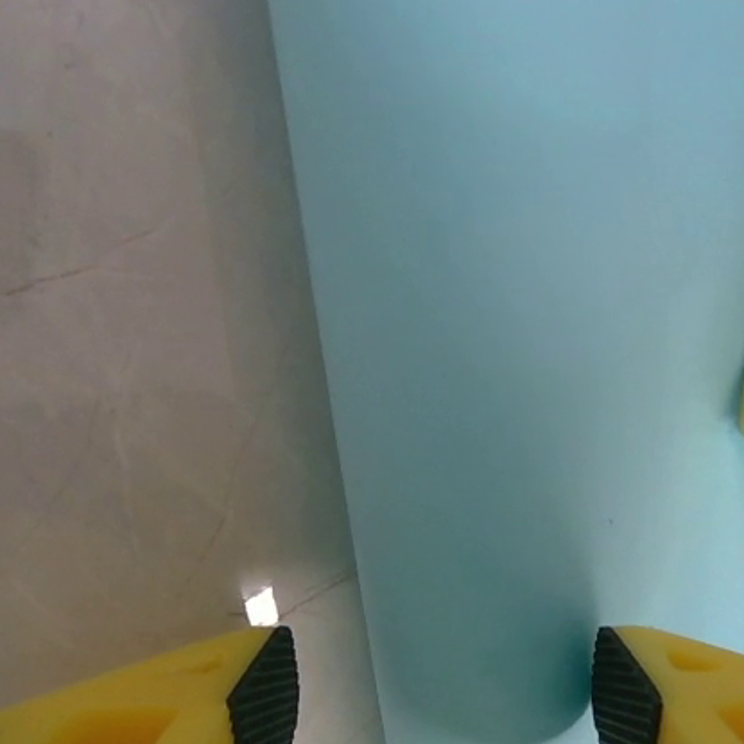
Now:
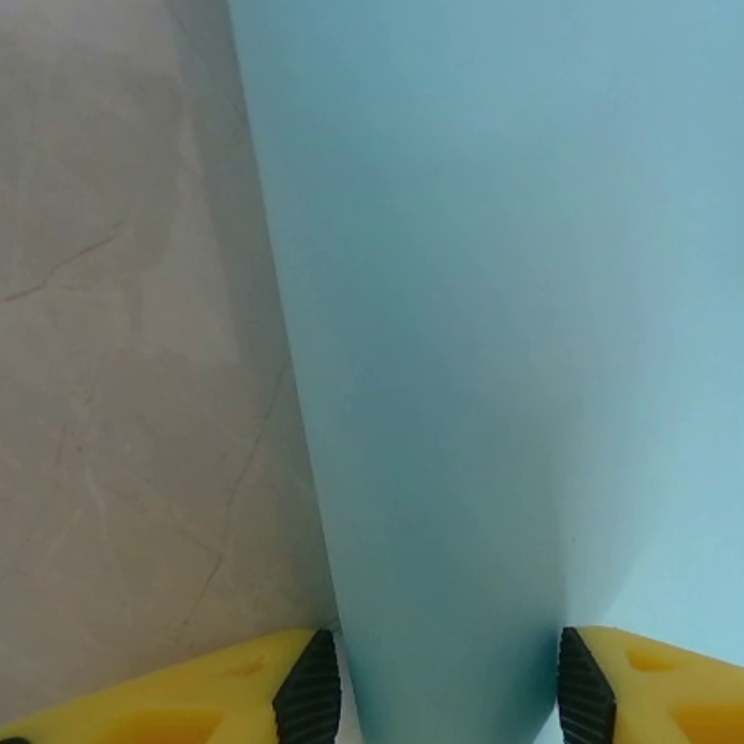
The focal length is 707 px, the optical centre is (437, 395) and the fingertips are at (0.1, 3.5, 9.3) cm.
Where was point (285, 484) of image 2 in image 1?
[280, 457]
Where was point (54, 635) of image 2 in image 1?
[74, 586]
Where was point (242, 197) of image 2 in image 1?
[259, 203]
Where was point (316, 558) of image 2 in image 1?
[303, 526]
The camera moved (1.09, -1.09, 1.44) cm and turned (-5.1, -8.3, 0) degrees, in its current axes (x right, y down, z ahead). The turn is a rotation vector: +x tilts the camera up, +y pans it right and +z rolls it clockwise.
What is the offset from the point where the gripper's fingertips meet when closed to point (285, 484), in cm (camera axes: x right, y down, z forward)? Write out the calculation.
In image 1: (280, 457)
Lens distortion: small
Corrected for the turn = (280, 457) rotated by (5.1, 8.3, 0) degrees = (385, 393)
Shift in x = 385 - 285 = 100 px
Pixels from centre = 385 - 437 = -52 px
Depth = (focal length * move right - pixels from centre * move ahead) / shift = (707 * 1.09 - (-52) * 1.44) / 100 = (770.63 - (-74.88)) / 100 = 845.51 / 100 = 8.5 cm
Right of the camera = (x - centre x) * depth / focal length = (285 - 437) * 8.5 / 707 = -1.8 cm
Down from the camera = (y - centre y) * depth / focal length = (484 - 395) * 8.5 / 707 = 1.1 cm
Offset = (right, down, depth) - fingertips = (-1.8, 1.1, 8.5) - (0.1, 3.5, 9.3) = (-1.9, -2.4, -0.8) cm
If I closed now, would that point be between the fingertips? no
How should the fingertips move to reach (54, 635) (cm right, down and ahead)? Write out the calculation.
In image 1: (74, 586)
Lens distortion: small
Corrected for the turn = (74, 586) rotated by (5.1, 8.3, 0) degrees = (201, 511)
Shift in x = 201 - 54 = 147 px
Pixels from centre = 201 - 437 = -236 px
Depth = (focal length * move right - pixels from centre * move ahead) / shift = (707 * 1.09 - (-236) * 1.44) / 147 = (770.63 - (-339.84)) / 147 = 1110.47 / 147 = 7.6 cm
Right of the camera = (x - centre x) * depth / focal length = (54 - 437) * 7.6 / 707 = -4.1 cm
Down from the camera = (y - centre y) * depth / focal length = (635 - 395) * 7.6 / 707 = 2.6 cm
Offset = (right, down, depth) - fingertips = (-4.1, 2.6, 7.6) - (0.1, 3.5, 9.3) = (-4.2, -0.9, -1.7) cm
If I closed now, would that point be between the fingertips? maybe
